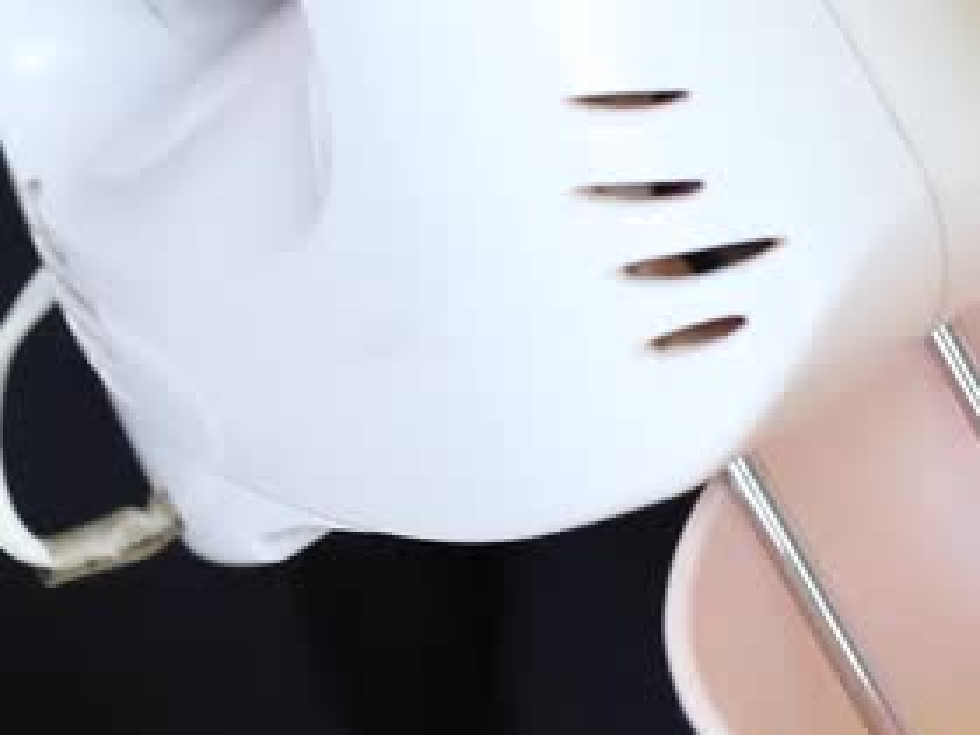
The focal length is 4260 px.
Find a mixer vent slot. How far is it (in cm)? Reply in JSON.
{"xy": [701, 260], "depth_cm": 87.9}
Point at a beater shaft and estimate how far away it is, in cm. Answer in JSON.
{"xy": [869, 694], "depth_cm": 94.7}
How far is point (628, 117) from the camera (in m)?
0.857
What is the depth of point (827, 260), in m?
0.856
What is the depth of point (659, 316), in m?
0.867
